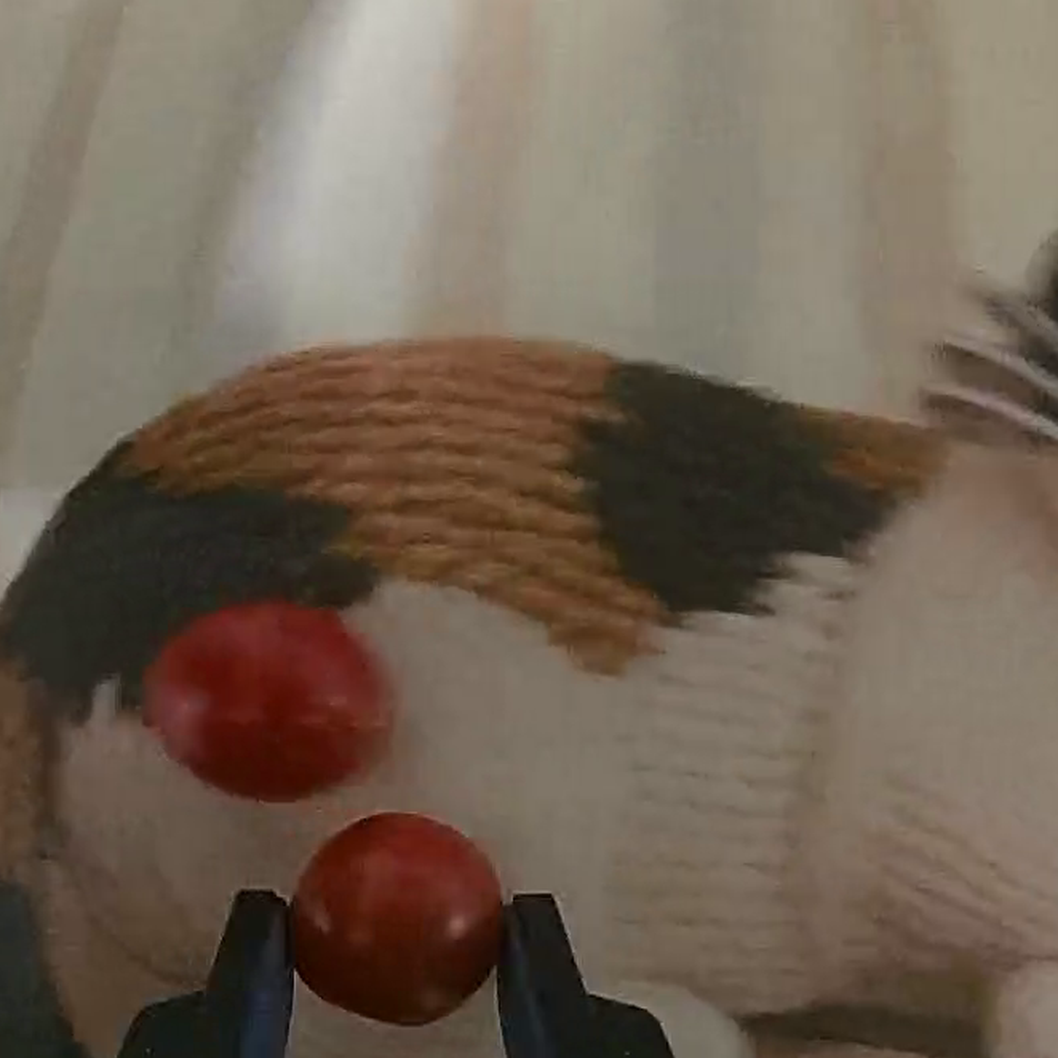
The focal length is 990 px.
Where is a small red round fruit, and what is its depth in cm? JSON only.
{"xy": [398, 914], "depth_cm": 10.7}
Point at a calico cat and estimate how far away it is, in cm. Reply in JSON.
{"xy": [718, 608], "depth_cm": 12.6}
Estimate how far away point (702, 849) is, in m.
0.13
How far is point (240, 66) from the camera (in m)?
0.15
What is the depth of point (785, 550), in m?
0.12
